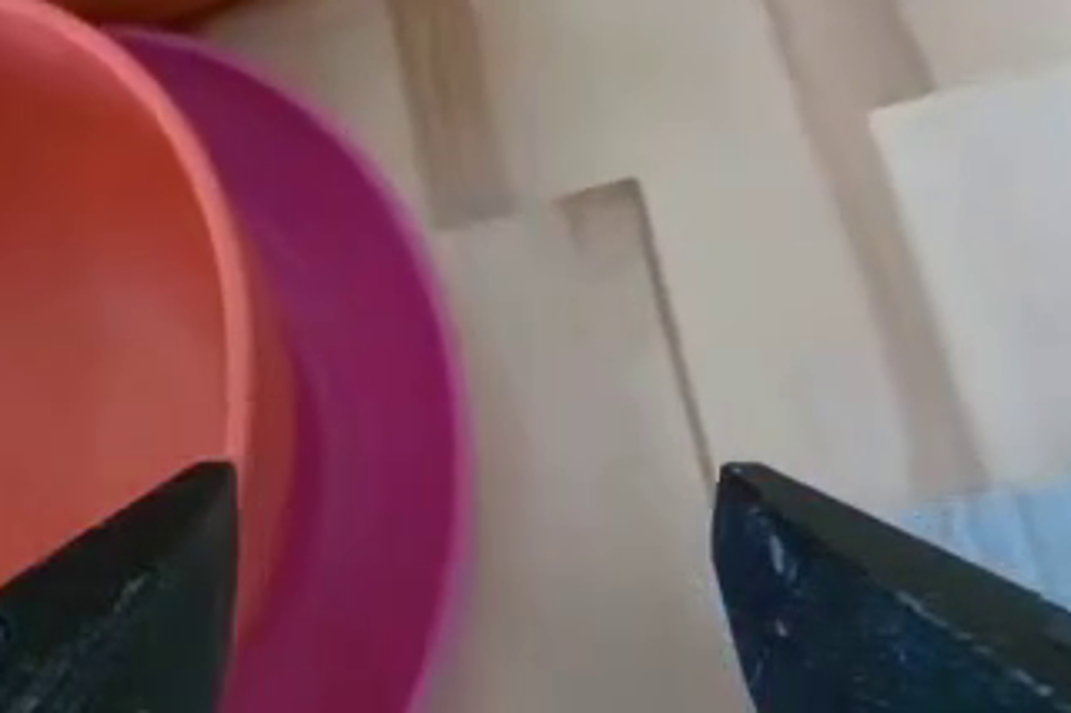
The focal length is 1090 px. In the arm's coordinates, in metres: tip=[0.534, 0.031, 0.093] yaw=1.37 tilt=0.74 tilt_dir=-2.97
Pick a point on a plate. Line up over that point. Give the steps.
Plate: pixel (359, 540)
Spot straight below the gripper: (604, 583)
Offset right in the image ≈ -0.040 m
Offset up in the image ≈ 0.007 m
Image right, in the arm's axes = (cos(yaw), sin(yaw)) = (cos(1.37), sin(1.37)) = (0.199, 0.980)
Image up, in the arm's axes = (-sin(yaw), cos(yaw)) = (-0.980, 0.199)
Move = offset right * image right + offset up * image up = -0.040 * (0.199, 0.980) + 0.007 * (-0.980, 0.199) = (-0.015, -0.038) m
Goal = tip + move = (0.534, 0.031) + (-0.015, -0.038) = (0.519, -0.007) m
Length of the move = sqrt((-0.015)^2 + (-0.038)^2) = 0.041 m
Lined up before the move (within 0.02 m)? 0.041 >= 0.02, so no
